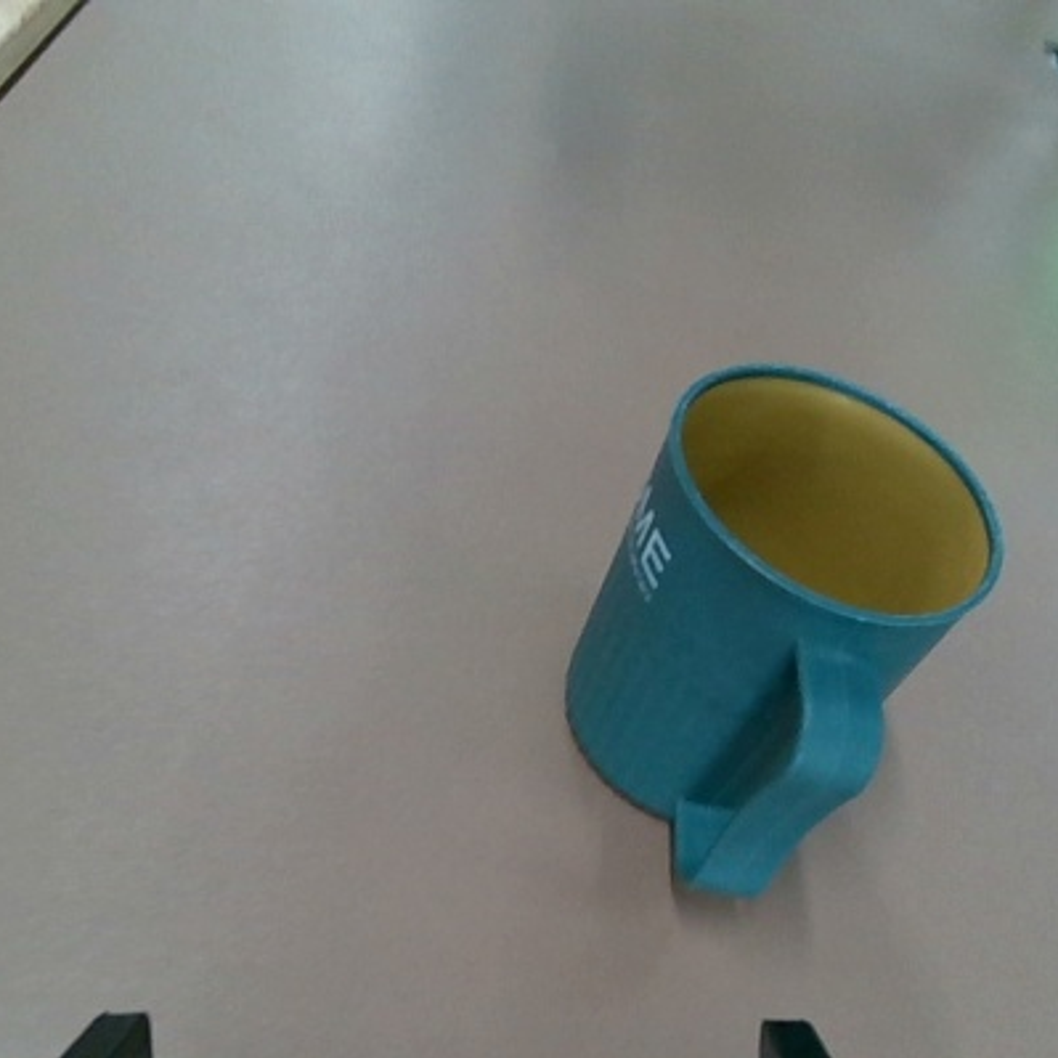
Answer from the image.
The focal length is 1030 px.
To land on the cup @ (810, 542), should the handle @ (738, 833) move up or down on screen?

Up

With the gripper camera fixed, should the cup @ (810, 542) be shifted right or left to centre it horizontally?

Left

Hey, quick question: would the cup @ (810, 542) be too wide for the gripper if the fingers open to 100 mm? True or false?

False

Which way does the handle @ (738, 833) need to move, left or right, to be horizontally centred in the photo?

Left

